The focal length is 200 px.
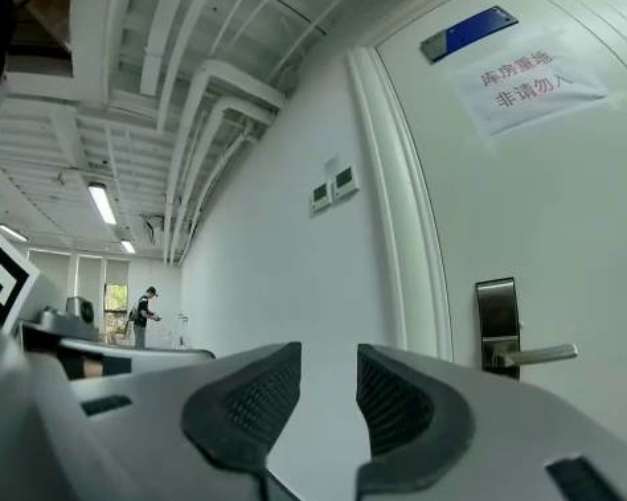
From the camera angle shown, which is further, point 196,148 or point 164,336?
point 164,336

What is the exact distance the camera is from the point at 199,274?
8.251ft

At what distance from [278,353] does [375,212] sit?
1.518ft

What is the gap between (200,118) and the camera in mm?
1078

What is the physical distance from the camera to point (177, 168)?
55.88 inches

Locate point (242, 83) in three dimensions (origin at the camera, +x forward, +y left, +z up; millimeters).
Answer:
(844, 385, 861)

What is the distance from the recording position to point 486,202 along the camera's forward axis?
293 millimetres

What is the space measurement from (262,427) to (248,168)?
4.908 ft

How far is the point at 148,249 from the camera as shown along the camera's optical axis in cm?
369.0

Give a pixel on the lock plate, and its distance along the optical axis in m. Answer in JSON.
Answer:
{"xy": [496, 323], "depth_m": 0.254}

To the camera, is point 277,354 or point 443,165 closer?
point 277,354

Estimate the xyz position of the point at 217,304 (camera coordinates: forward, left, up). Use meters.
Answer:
(1.637, 0.836, -0.466)

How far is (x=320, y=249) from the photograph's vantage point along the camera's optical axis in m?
0.65

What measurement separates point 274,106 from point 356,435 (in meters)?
1.58

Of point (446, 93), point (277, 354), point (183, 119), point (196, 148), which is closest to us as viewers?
point (277, 354)

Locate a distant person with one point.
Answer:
[144, 308]

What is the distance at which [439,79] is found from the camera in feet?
1.17

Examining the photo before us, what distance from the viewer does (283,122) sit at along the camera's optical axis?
0.99 meters

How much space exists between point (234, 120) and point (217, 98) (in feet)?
0.67
